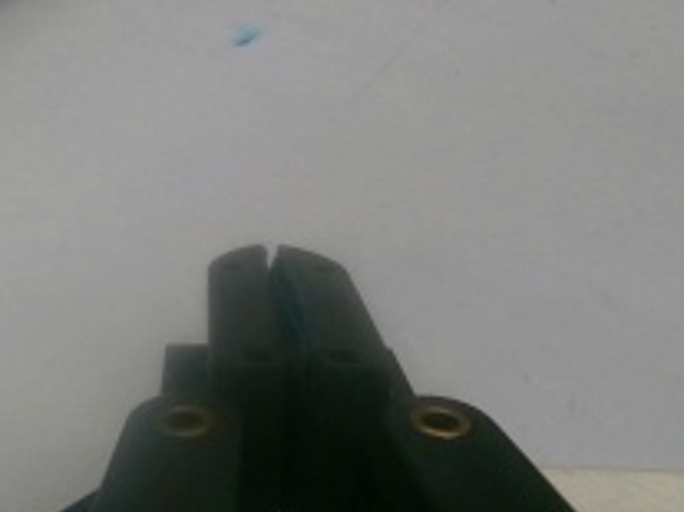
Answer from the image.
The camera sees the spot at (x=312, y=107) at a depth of 8.2 in.
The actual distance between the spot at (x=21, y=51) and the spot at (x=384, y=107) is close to 4.7 in.
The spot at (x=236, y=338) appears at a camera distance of 3.3 in.
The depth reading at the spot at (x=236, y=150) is 7.6 in.
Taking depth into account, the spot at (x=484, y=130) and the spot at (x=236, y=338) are 5.4 in apart.
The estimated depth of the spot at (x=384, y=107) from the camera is 8.2 in.
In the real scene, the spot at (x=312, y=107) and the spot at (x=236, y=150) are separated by 1.1 in, point to point.
